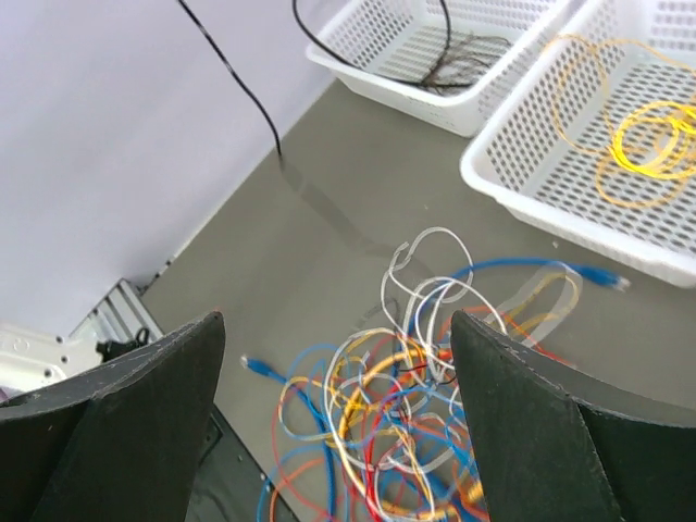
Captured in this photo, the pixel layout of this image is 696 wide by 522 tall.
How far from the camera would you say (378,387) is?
0.470 metres

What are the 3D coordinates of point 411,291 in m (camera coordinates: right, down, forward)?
(0.076, 0.033, 0.512)

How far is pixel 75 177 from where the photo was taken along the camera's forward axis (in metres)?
0.654

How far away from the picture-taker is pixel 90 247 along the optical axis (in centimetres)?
71.6

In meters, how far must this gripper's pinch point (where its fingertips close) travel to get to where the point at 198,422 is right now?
0.054

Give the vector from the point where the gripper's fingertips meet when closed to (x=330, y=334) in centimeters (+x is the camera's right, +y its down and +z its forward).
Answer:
(-1.8, 6.7, 38.3)

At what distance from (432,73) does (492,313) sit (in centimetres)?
42.0

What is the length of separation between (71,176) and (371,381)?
0.552 metres

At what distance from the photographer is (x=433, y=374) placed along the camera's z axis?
449 millimetres

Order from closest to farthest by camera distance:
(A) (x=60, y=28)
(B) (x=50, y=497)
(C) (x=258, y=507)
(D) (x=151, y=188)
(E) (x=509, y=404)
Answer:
(B) (x=50, y=497), (E) (x=509, y=404), (C) (x=258, y=507), (A) (x=60, y=28), (D) (x=151, y=188)

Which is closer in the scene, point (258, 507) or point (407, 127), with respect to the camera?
point (258, 507)

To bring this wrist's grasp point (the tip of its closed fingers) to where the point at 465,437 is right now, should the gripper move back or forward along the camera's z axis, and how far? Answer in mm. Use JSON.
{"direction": "forward", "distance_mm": 257}

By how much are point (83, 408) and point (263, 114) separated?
0.805 m

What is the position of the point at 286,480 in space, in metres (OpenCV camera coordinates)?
(-0.067, 0.236, 0.464)

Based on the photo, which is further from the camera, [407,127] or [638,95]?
[407,127]

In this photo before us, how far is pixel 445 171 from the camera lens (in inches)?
22.87

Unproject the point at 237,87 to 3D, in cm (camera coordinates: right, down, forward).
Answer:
(-19.7, -31.6, 75.6)

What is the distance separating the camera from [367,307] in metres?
0.529

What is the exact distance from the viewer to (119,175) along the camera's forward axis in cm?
69.3

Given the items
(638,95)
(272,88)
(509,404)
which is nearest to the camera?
(509,404)

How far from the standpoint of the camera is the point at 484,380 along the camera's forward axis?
0.372 ft

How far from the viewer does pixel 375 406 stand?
1.504 feet

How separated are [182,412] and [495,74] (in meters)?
0.503

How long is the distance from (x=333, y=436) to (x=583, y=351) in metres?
0.269

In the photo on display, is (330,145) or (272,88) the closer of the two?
(330,145)

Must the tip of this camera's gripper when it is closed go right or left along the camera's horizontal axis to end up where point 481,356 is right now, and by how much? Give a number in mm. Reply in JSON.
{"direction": "right", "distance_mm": 40}

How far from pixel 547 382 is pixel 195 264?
693mm
